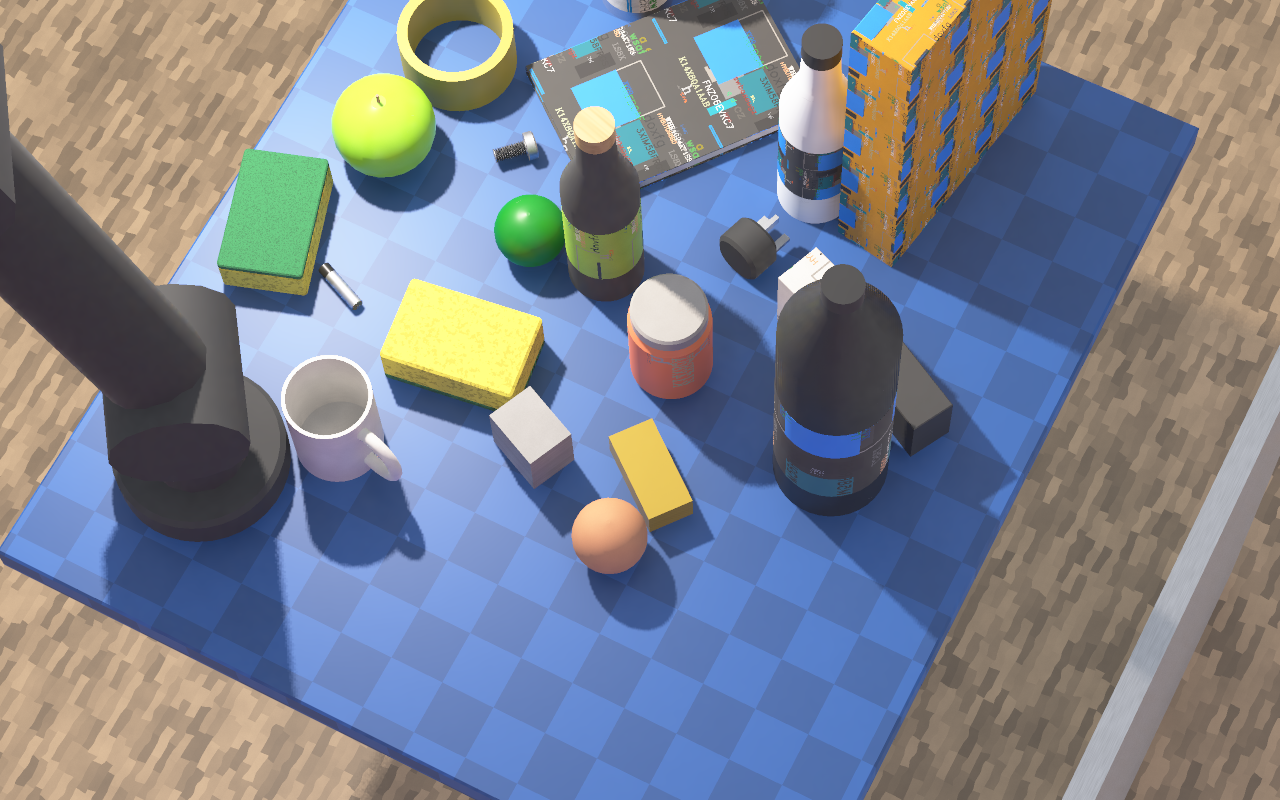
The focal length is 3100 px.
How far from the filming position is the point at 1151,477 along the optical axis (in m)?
3.26

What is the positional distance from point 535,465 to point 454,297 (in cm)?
15.4

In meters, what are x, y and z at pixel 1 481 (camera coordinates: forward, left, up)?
(3.293, 0.677, -0.086)

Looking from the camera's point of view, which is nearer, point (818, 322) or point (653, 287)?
point (818, 322)

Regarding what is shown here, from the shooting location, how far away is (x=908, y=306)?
7.920ft

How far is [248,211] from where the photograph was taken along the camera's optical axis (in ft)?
7.95

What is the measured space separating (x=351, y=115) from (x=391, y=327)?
17.4 centimetres

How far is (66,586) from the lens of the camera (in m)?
2.34

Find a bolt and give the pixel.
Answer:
(518,148)

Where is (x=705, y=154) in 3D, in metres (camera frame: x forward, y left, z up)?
(2.458, -0.052, 0.194)

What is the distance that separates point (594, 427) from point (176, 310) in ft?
1.20

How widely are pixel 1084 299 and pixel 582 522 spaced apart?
439mm

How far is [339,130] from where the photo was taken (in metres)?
2.42

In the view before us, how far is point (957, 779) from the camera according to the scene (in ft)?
10.27

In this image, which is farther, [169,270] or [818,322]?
[169,270]

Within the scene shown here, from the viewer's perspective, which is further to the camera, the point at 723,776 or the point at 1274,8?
the point at 1274,8

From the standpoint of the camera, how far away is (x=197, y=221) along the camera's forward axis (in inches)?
134.29

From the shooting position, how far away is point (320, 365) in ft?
7.64
